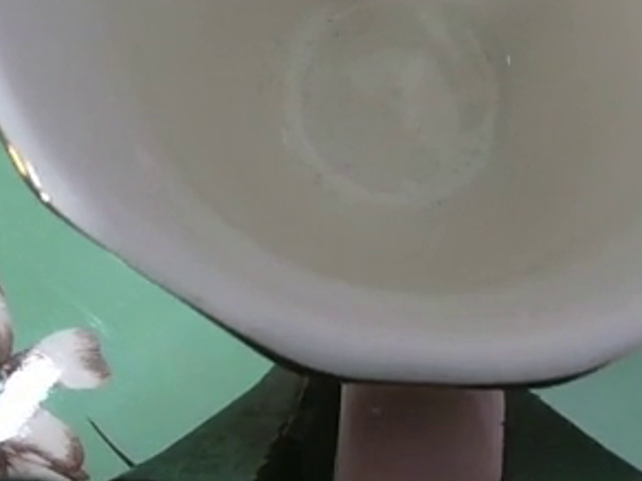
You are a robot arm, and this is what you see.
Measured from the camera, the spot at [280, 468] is 87 mm away.
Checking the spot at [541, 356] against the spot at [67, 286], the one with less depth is the spot at [541, 356].
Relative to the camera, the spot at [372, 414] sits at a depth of 87 mm.
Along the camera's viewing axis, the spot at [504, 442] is 88 mm out.
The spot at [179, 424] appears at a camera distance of 224 mm.
